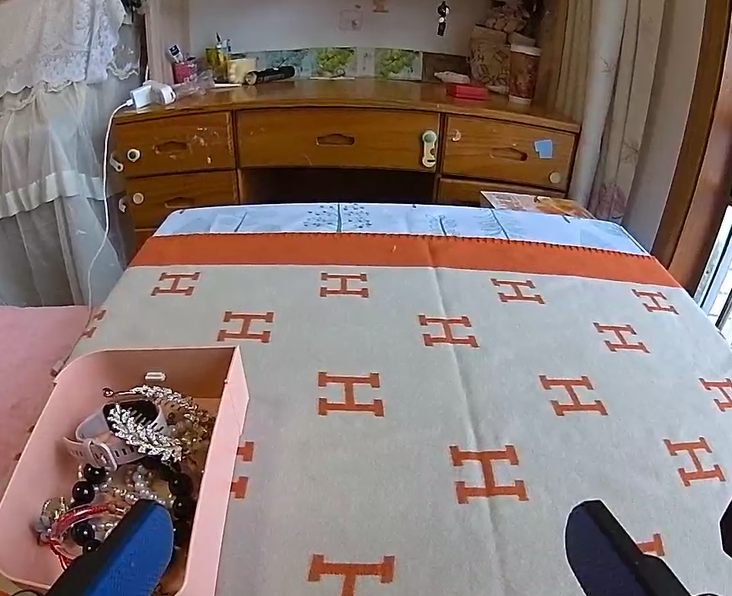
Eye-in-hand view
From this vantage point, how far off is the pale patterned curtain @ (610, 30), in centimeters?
86.6 centimeters, roughly.
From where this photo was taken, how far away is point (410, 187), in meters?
That's 1.175 meters.
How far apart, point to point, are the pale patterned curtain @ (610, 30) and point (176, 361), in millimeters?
That's roughly 1128 millimeters.
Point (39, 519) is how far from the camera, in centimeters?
Maybe 21.7 centimeters.
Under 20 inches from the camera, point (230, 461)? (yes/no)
yes
